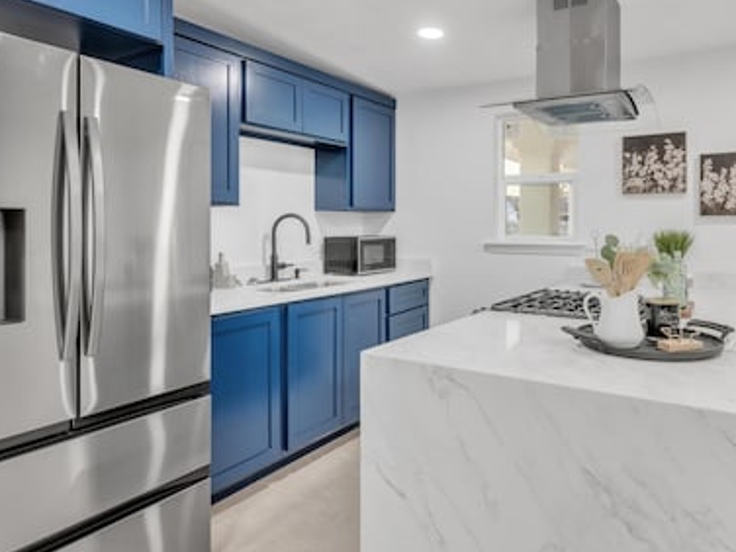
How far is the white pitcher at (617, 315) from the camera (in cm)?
147.5
